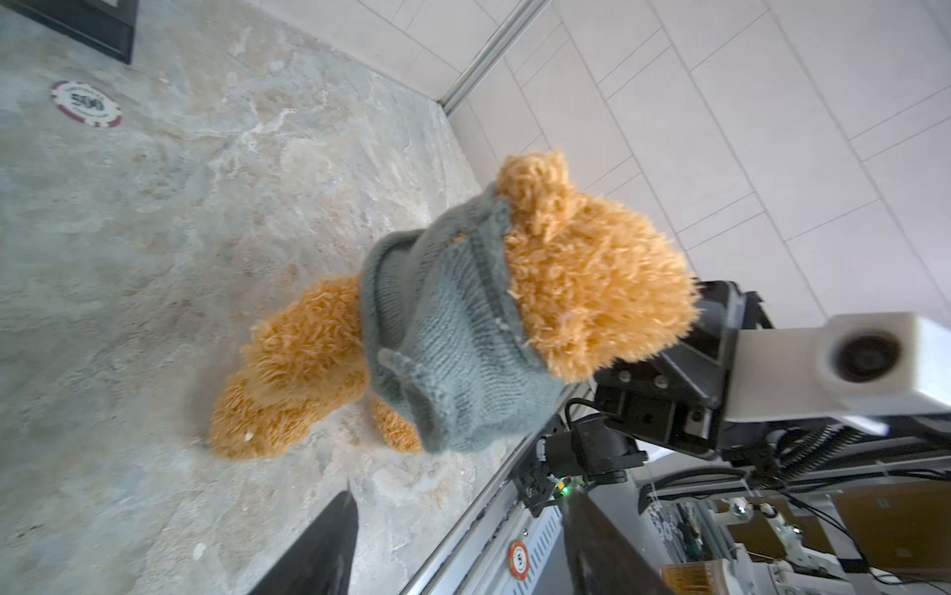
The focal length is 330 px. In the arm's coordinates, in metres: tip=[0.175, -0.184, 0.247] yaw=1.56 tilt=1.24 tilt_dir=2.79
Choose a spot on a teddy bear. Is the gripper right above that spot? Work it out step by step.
Teddy bear: pixel (540, 286)
Spot straight below the gripper: (214, 553)
Error right in the picture ~ 0.010 m
Error up in the picture ~ 0.064 m
Picture right, in the arm's axes = (cos(yaw), sin(yaw)) = (cos(1.56), sin(1.56)) = (0.011, 1.000)
Picture up, in the arm's axes = (-sin(yaw), cos(yaw)) = (-1.000, 0.011)
Move = error right * picture right + error up * picture up = 0.010 * (0.011, 1.000) + 0.064 * (-1.000, 0.011) = (-0.064, 0.011) m
Target = tip + move = (0.175, -0.184) + (-0.064, 0.011) = (0.111, -0.173) m
Length of the move = sqrt((-0.064)**2 + 0.011**2) = 0.065 m
Lined up (within 0.02 m)? 0.065 >= 0.02, so no
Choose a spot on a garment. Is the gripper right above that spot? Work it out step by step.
Garment: pixel (460, 375)
Spot straight below the gripper: (214, 553)
Error right in the picture ~ 0.004 m
Error up in the picture ~ 0.041 m
Picture right, in the arm's axes = (cos(yaw), sin(yaw)) = (cos(1.56), sin(1.56)) = (0.011, 1.000)
Picture up, in the arm's axes = (-sin(yaw), cos(yaw)) = (-1.000, 0.011)
Move = error right * picture right + error up * picture up = 0.004 * (0.011, 1.000) + 0.041 * (-1.000, 0.011) = (-0.041, 0.004) m
Target = tip + move = (0.175, -0.184) + (-0.041, 0.004) = (0.134, -0.180) m
Length of the move = sqrt((-0.041)**2 + 0.004**2) = 0.041 m
Lined up (within 0.02 m)? 0.041 >= 0.02, so no
